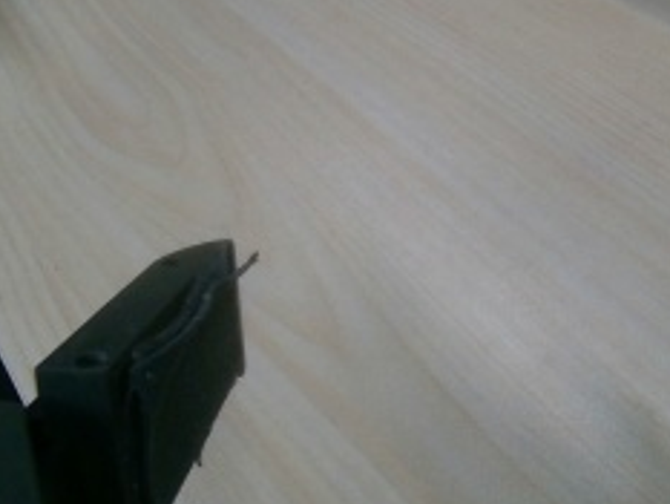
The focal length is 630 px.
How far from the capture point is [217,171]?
0.18 m

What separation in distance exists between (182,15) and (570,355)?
0.548 feet

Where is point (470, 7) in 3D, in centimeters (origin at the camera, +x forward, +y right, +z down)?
(18.7, 4.2, -7.6)

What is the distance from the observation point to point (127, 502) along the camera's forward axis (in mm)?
68

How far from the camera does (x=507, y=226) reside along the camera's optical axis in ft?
0.48

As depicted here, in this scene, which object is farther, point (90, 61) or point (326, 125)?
point (90, 61)

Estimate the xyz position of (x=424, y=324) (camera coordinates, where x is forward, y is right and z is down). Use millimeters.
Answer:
(141, 20, 16)

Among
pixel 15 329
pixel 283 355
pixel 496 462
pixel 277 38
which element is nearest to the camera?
pixel 496 462

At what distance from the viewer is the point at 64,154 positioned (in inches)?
7.67

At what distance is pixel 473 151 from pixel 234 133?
0.225ft

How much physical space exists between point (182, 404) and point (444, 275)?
0.271 feet

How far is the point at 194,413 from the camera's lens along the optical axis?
3.13 inches

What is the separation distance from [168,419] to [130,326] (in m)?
0.01

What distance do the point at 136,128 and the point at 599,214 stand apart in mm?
134

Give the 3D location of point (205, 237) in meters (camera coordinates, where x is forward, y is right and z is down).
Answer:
(0.167, -0.033, -0.004)

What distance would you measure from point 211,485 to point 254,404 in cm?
1.8

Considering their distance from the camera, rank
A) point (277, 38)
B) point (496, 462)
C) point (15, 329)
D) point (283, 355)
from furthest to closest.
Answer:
point (277, 38)
point (15, 329)
point (283, 355)
point (496, 462)

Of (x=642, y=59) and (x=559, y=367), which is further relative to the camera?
(x=642, y=59)

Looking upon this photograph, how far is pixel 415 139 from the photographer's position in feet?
0.54

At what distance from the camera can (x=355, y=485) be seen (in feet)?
0.42

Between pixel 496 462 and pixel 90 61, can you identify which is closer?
pixel 496 462

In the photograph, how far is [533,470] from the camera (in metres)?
0.12

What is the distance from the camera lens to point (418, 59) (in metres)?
0.18
